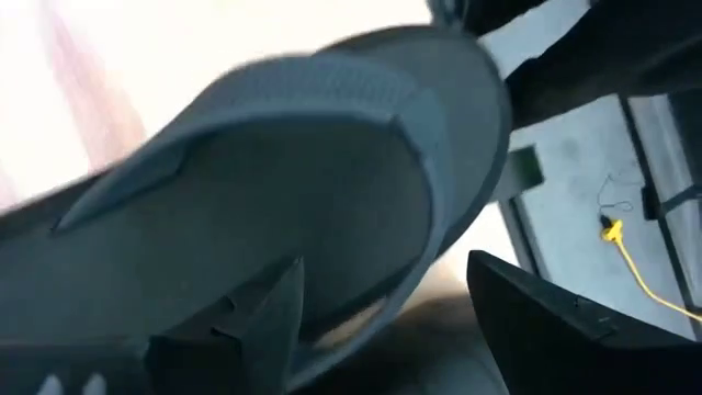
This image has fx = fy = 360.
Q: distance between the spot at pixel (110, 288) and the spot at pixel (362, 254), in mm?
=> 85
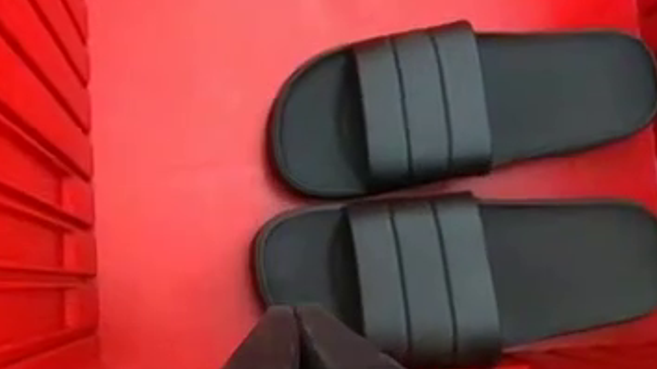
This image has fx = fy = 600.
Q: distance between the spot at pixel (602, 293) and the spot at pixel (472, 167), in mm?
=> 114
